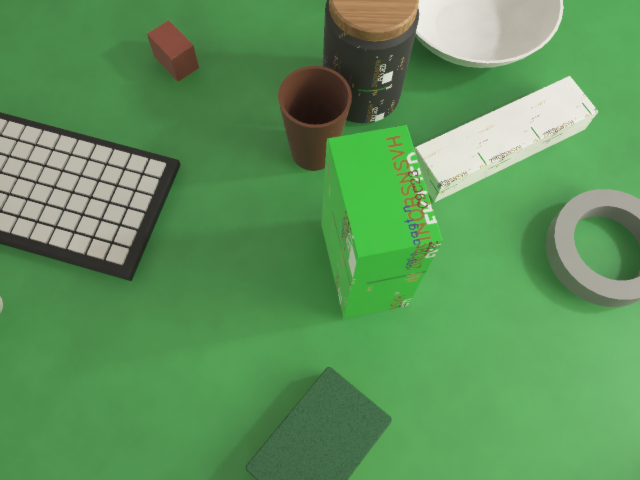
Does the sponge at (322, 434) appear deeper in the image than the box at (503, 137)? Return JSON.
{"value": false}
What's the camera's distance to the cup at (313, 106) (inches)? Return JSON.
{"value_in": 24.5}
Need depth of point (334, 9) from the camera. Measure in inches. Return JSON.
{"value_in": 21.5}
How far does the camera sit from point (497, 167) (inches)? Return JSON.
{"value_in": 25.0}
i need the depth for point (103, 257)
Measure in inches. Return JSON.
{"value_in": 23.1}
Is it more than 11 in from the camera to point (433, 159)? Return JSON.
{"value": true}
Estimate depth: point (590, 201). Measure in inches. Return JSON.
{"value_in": 24.1}
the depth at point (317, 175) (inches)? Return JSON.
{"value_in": 25.3}
